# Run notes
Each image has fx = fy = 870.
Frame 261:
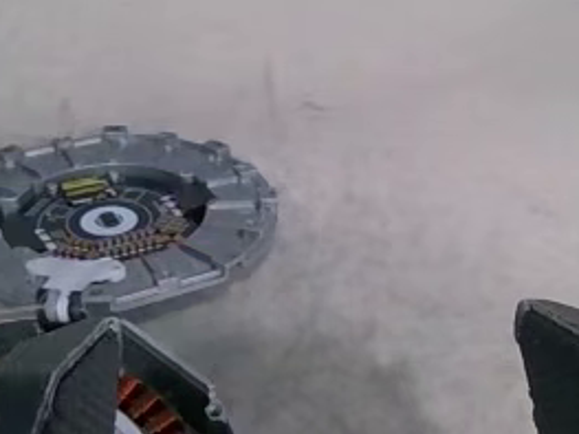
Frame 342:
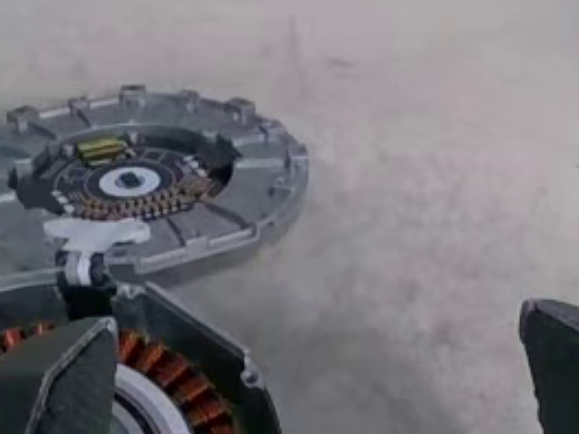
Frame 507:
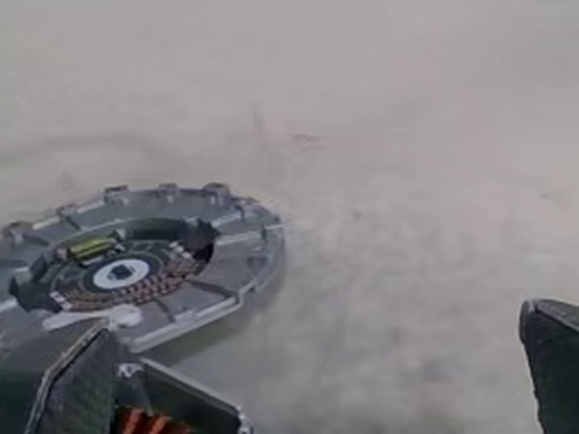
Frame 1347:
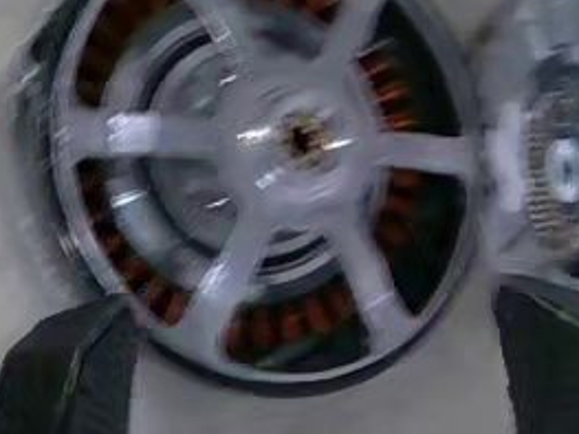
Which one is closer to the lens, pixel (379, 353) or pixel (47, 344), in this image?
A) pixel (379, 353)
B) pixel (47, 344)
B
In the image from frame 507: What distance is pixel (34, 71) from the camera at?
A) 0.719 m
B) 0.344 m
B
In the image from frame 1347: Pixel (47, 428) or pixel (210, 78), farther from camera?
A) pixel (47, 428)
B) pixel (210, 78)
B
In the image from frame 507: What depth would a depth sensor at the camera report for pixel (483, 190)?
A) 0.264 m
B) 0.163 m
A
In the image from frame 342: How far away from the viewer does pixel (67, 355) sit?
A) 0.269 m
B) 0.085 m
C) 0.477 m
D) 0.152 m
B
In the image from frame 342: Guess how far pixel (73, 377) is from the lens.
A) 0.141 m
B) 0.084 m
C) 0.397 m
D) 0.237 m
B
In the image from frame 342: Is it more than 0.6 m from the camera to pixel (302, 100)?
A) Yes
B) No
B
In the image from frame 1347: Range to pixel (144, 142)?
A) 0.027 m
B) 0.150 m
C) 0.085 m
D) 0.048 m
B
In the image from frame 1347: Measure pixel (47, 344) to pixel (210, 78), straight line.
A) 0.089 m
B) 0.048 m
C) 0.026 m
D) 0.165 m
A
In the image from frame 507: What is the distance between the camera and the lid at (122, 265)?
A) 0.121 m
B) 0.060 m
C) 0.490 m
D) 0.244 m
D
